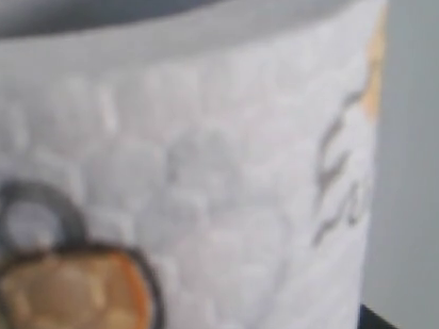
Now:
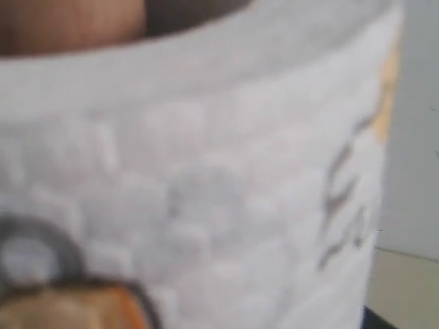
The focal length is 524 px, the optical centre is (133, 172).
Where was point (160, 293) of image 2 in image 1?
moved
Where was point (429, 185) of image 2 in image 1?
out of view
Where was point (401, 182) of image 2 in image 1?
out of view
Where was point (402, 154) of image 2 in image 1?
out of view
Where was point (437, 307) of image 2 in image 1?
out of view
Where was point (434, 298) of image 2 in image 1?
out of view
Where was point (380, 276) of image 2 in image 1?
out of view
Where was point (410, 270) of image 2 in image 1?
out of view
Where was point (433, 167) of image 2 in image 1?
out of view
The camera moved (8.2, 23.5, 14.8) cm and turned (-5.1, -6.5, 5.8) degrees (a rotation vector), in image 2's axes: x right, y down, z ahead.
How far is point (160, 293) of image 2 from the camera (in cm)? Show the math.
Match in image 1: it moved, so can't triangulate
Depth by eye ≈ 5.3 cm
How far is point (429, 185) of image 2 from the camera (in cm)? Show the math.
Match in image 1: out of view, so can't triangulate
Depth by eye ≈ 39.2 cm
